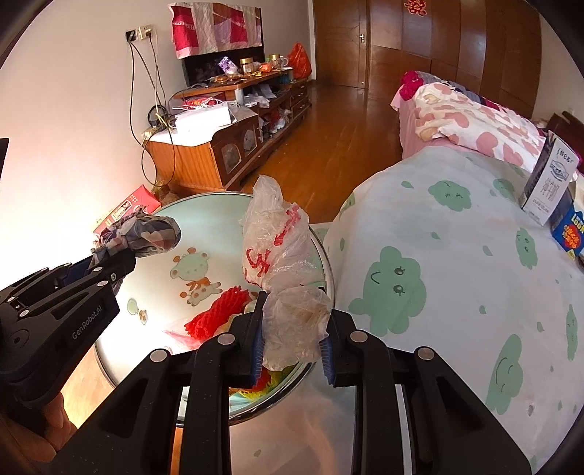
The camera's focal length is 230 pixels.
**Say which is nearer to the lens: the spot at 330,113 or the spot at 283,82.**
spot at 283,82

**Quick one: the spot at 383,162 or the spot at 300,237, which is farther out from the camera?**
spot at 383,162

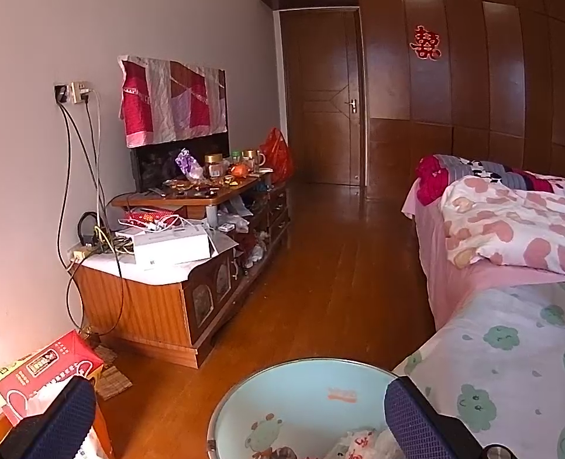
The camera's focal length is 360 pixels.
**Say which is nearer to the lens: the spot at 288,75 or the spot at 516,196.**
spot at 516,196

**Quick one: the spot at 447,46 or the spot at 179,291, which is farther out from the camera?**
spot at 447,46

